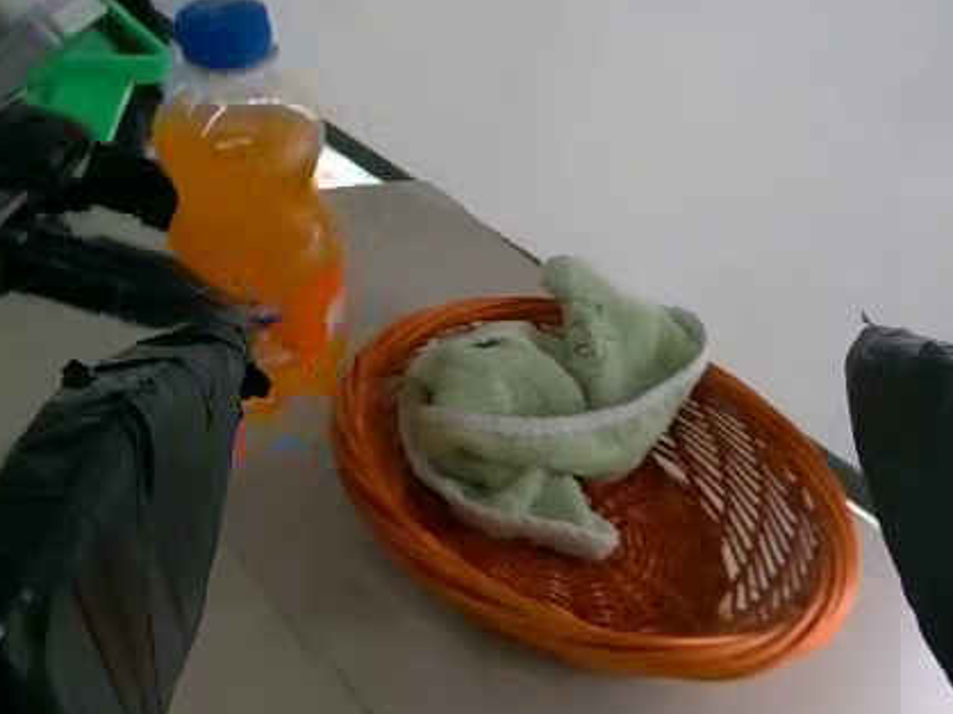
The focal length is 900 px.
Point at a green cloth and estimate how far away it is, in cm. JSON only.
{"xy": [506, 421], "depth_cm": 45.0}
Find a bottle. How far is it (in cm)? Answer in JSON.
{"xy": [228, 242], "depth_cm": 30.7}
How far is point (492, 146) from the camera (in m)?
0.911
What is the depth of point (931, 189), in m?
0.668
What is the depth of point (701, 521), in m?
0.495
